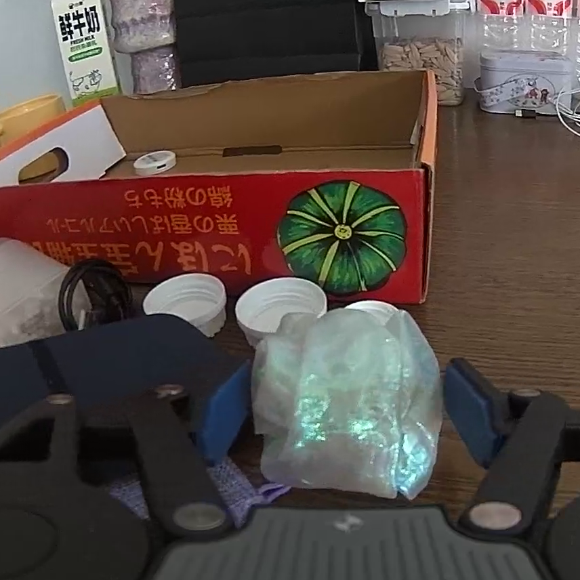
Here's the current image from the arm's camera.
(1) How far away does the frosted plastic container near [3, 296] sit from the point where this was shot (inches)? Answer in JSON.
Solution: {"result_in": 8.0}
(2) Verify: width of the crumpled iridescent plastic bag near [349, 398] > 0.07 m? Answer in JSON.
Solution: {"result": false}
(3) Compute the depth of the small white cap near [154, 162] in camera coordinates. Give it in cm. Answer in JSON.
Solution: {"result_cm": 43.2}
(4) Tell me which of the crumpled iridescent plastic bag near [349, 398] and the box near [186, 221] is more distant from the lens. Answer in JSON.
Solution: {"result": "box"}
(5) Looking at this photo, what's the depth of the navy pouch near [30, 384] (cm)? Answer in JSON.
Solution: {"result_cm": 14.0}
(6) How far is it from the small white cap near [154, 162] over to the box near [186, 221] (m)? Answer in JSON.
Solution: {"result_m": 0.232}
